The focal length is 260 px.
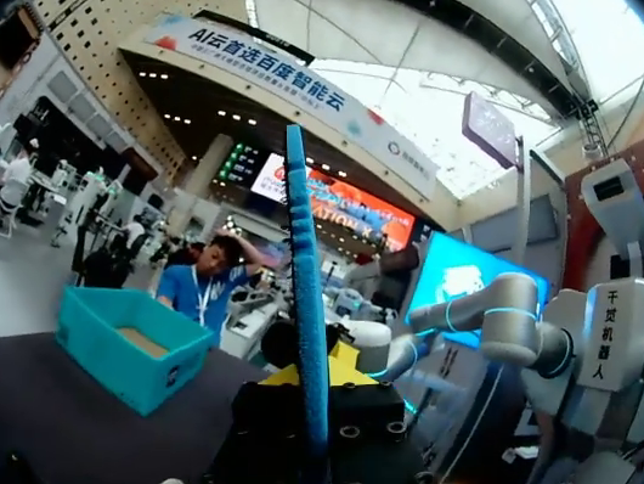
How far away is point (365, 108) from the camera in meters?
5.20

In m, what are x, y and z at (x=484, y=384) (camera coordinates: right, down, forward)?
(1.186, 1.015, 1.380)

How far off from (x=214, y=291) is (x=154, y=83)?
685.8 cm

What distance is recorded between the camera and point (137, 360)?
1.122 ft

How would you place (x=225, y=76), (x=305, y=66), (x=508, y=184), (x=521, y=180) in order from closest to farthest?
(x=521, y=180), (x=508, y=184), (x=225, y=76), (x=305, y=66)

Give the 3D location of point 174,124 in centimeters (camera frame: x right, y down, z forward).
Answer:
(-448.5, -366.5, 634.9)

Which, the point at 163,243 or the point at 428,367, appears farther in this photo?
the point at 163,243

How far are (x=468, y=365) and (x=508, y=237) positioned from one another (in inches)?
70.51

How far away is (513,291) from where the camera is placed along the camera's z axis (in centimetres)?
39.1

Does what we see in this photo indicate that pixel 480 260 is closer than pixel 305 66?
Yes

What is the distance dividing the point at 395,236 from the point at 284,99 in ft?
13.79

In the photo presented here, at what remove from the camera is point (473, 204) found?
4.66m

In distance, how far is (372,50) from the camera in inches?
163.09

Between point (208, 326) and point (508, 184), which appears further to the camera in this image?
point (508, 184)

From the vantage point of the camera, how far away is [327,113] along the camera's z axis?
199.35 inches

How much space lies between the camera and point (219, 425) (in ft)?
1.43

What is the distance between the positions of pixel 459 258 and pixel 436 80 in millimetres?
4445

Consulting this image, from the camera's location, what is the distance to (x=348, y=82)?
5160 millimetres

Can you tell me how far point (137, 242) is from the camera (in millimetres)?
4358

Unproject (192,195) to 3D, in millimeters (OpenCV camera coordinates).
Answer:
(-3608, -1354, 6484)

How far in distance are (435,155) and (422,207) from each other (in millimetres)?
1243

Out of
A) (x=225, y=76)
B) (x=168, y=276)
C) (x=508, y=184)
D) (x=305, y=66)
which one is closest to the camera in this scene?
(x=168, y=276)

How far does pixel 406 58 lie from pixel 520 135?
3.26m
